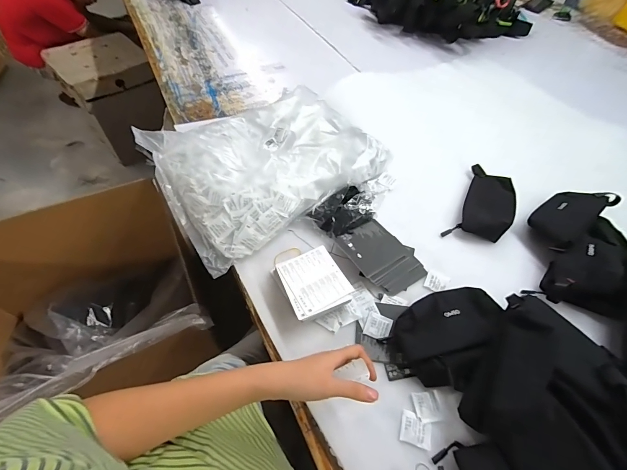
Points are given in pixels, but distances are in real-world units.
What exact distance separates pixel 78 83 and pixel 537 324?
6.173 ft

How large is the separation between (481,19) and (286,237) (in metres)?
1.123

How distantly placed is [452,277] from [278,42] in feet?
3.391

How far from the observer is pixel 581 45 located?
1220 mm

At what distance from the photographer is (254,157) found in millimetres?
638

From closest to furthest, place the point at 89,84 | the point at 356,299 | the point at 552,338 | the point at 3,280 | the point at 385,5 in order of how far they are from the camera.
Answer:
the point at 552,338
the point at 356,299
the point at 3,280
the point at 385,5
the point at 89,84

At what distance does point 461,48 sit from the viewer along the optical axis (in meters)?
1.179

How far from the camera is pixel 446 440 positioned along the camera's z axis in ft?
1.424

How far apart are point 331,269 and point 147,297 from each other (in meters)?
0.750

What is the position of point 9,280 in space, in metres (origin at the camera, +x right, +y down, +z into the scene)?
(-0.900, 0.134, 0.932)

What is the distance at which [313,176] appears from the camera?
623 millimetres

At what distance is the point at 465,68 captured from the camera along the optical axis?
1.079 m

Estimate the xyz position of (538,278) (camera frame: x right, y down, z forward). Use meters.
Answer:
(0.418, 0.080, 0.585)

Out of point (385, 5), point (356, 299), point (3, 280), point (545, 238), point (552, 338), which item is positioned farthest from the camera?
point (385, 5)

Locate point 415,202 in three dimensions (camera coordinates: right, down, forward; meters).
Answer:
(0.222, -0.072, 0.690)

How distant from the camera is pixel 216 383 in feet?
1.100

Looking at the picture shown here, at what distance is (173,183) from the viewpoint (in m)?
0.619

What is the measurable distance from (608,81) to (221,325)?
165.5 centimetres

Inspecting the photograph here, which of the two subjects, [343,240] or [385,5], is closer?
[343,240]

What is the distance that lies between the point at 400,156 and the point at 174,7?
118.3 centimetres

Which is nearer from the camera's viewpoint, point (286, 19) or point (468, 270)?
point (468, 270)

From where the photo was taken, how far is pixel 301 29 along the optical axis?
4.007ft

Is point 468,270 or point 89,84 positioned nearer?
point 468,270
